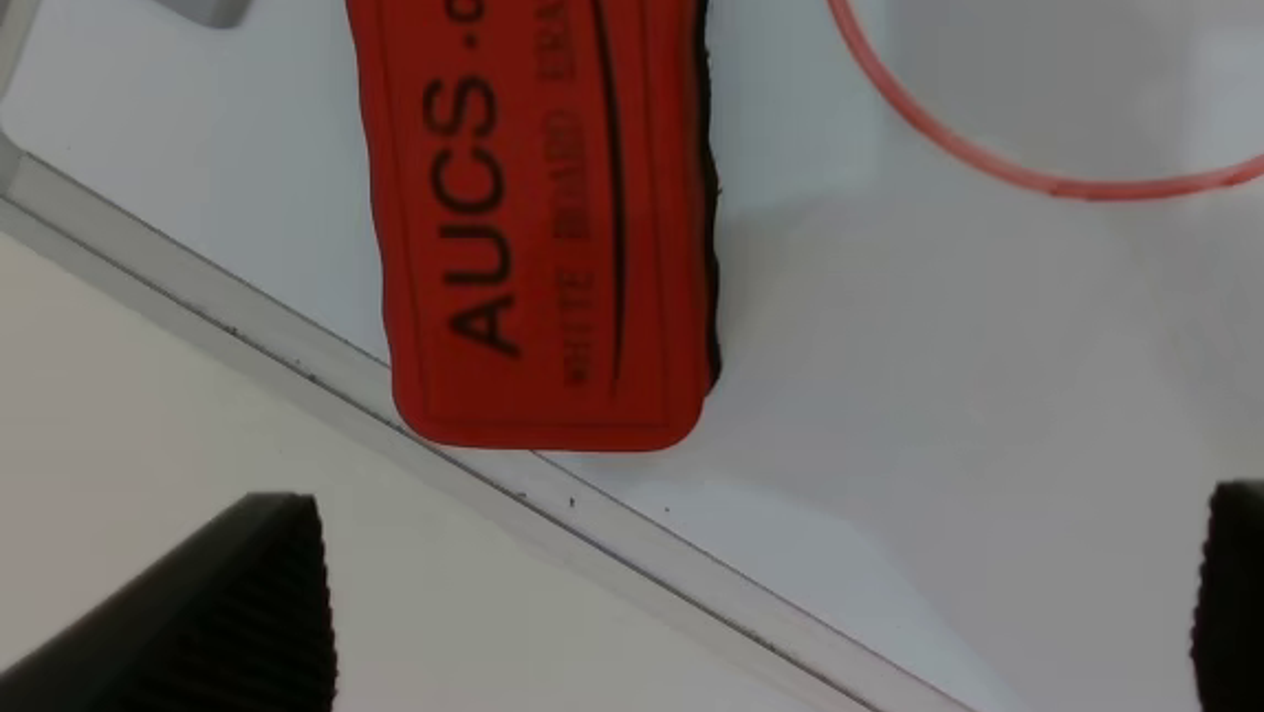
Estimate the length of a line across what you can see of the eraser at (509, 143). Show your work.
Real size ≈ 5.7 cm
Edge pixels: (370, 152), (704, 132)
Size in the image = √((704 − 370)² + (152 − 132)²) = 335 px
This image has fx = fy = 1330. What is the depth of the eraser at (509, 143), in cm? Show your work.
Distance from the camera = focal length × real size / size in the image = 1330 × 5.7 / 335 = 22.6 cm
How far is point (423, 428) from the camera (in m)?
0.241
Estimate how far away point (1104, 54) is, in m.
0.226
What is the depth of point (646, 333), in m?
0.229
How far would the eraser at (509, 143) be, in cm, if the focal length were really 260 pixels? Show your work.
Distance from the camera = focal length × real size / size in the image = 260 × 5.7 / 335 = 4.4 cm
